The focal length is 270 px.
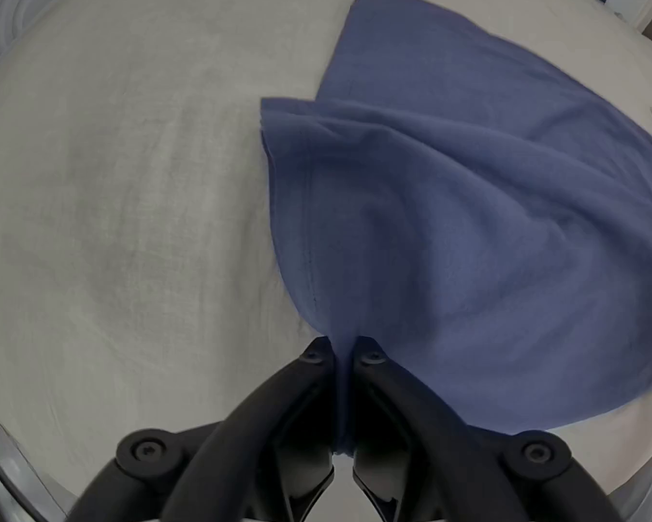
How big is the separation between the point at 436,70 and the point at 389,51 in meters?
0.037

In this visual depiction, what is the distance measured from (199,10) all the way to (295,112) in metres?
0.181

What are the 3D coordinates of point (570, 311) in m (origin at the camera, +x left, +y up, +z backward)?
(-0.172, -0.044, -0.143)

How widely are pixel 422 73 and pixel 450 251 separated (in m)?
0.123

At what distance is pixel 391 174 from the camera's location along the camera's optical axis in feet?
0.449

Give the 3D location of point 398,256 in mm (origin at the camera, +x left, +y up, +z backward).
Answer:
(-37, 2, -136)

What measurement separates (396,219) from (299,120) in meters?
0.076

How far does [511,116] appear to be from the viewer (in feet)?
0.474

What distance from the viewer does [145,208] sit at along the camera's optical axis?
131 millimetres

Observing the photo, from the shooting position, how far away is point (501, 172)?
14.0cm

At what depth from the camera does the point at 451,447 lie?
51mm

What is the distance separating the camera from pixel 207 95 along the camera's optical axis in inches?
5.67

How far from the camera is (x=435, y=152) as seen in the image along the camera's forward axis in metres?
0.135

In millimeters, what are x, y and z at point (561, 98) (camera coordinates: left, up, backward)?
(-205, 132, -147)

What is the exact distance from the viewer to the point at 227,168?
0.136 m

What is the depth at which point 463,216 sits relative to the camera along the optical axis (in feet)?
0.441

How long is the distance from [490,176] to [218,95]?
0.586ft

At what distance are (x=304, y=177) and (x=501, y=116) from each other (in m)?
0.143
